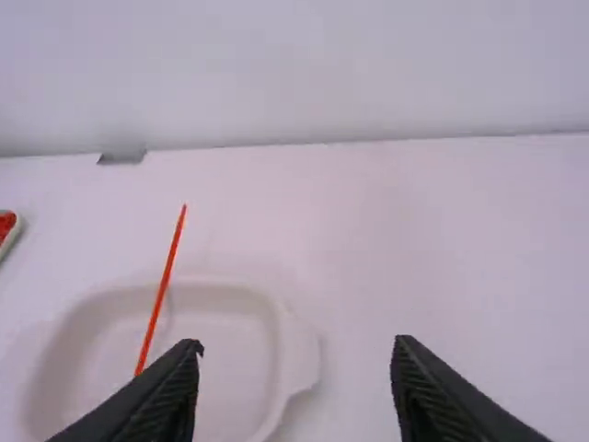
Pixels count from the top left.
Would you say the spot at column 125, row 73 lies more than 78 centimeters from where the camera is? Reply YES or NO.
NO.
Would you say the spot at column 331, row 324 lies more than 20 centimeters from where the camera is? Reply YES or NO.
YES.
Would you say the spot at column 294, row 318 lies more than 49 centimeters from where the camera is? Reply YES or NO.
NO.
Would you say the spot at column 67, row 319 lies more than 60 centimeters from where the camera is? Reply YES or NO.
NO.
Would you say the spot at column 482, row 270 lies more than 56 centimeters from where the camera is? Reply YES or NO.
NO.
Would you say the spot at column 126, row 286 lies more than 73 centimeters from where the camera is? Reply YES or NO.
NO.
